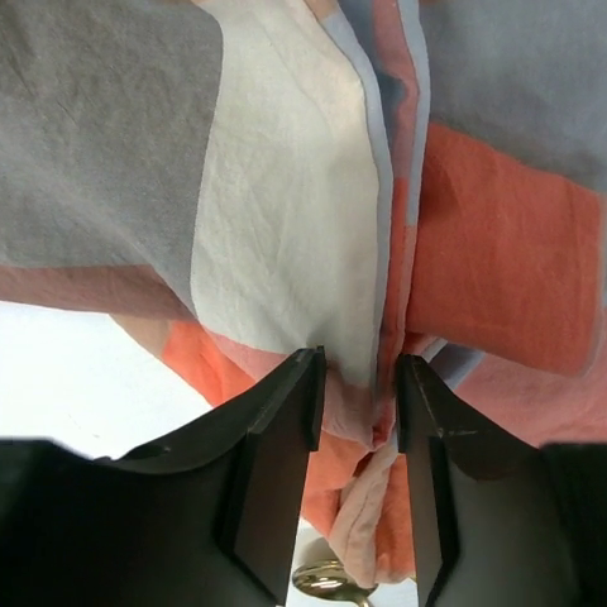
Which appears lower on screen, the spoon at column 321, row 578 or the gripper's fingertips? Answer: The spoon at column 321, row 578.
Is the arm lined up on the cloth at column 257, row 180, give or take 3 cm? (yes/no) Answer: No.
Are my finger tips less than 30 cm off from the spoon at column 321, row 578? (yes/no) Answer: Yes.
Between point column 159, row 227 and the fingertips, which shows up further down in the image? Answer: The fingertips.
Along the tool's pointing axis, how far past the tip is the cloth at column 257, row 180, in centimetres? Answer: 3.0 cm.
